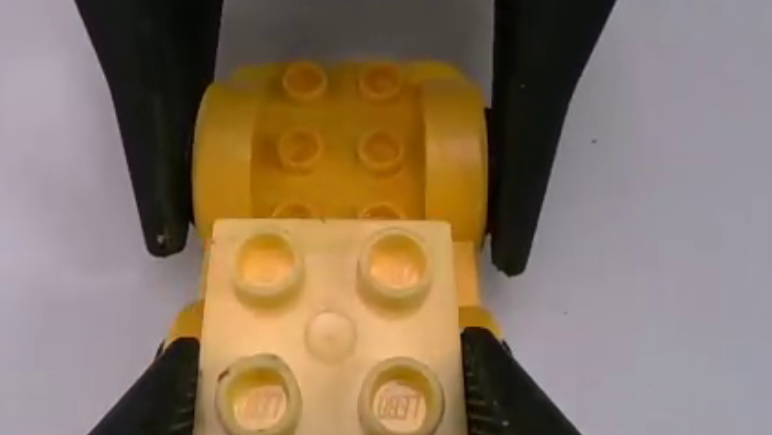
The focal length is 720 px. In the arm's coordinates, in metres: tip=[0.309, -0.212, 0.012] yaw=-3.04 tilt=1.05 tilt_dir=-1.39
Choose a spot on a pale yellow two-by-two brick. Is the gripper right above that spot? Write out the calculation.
Pale yellow two-by-two brick: at (330, 401)
Going straight down, the gripper lands at: (331, 373)
Offset right in the picture ≈ 0.002 m
Offset up in the picture ≈ -0.006 m
Picture right, in the arm's axes = (cos(yaw), sin(yaw)) = (cos(-3.04), sin(-3.04)) = (-0.995, -0.101)
Picture up, in the arm's axes = (-sin(yaw), cos(yaw)) = (0.101, -0.995)
Move = offset right × picture right + offset up × picture up = 0.002 × (-0.995, -0.101) + (-0.006) × (0.101, -0.995) = (-0.003, 0.006) m
Goal = tip + move = (0.309, -0.212) + (-0.003, 0.006) = (0.306, -0.206) m
Length of the move = √((-0.003)² + 0.006²) = 0.007 m
Lined up (within 0.02 m)? 0.007 < 0.02, so yes
